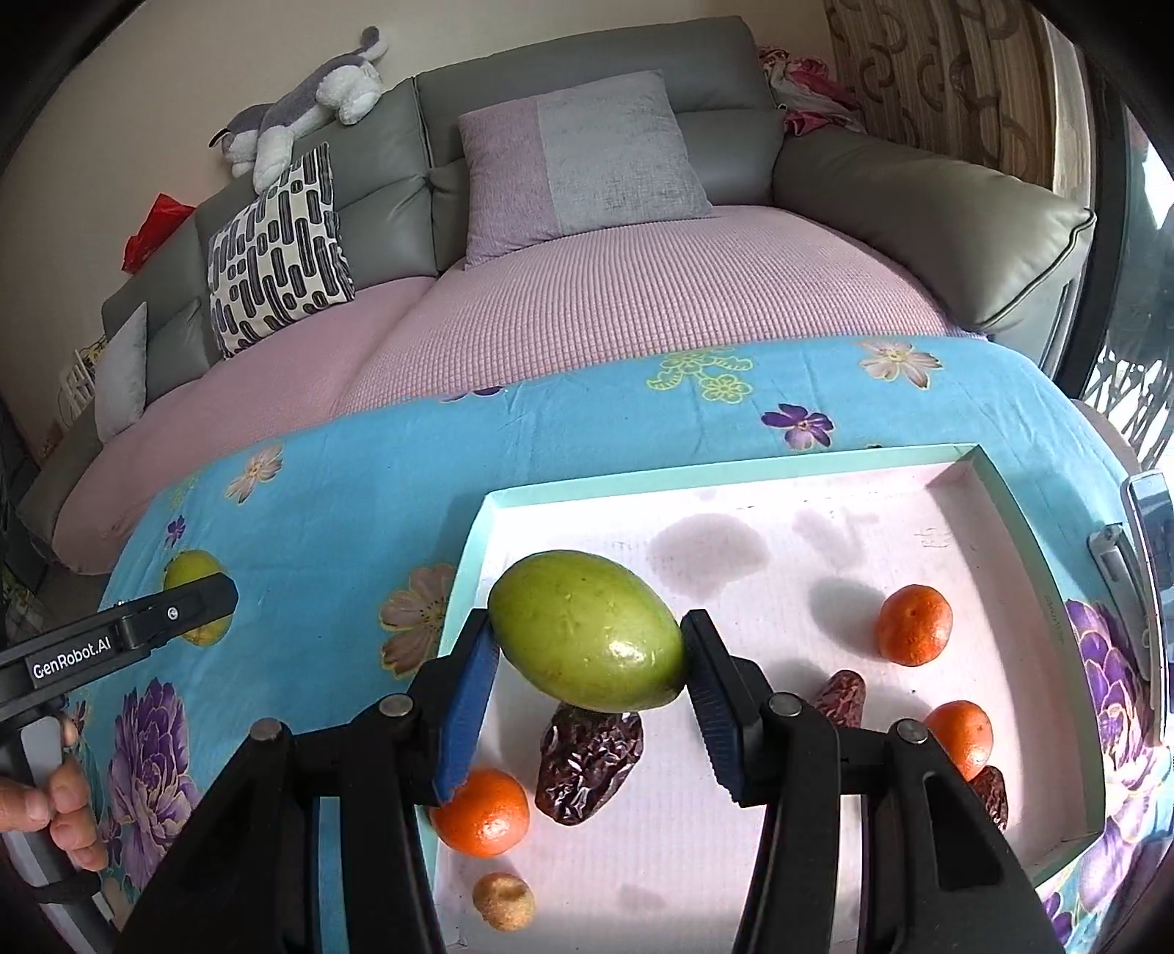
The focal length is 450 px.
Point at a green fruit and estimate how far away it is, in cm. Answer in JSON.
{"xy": [577, 621], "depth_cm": 9.8}
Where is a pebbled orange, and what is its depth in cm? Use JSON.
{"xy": [483, 820], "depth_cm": 13.0}
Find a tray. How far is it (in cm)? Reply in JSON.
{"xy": [792, 551], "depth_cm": 21.0}
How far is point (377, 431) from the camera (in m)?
0.364
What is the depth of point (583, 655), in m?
0.096
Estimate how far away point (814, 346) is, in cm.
32.0
